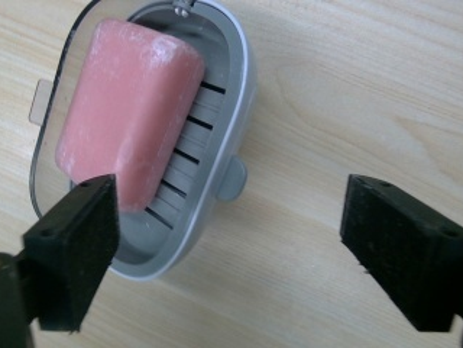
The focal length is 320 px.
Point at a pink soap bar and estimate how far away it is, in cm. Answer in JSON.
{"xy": [143, 68], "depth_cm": 14.3}
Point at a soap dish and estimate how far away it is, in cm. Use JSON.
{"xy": [204, 176], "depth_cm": 14.6}
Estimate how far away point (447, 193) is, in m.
0.17
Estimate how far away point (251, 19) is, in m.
0.17
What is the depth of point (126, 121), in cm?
14.8
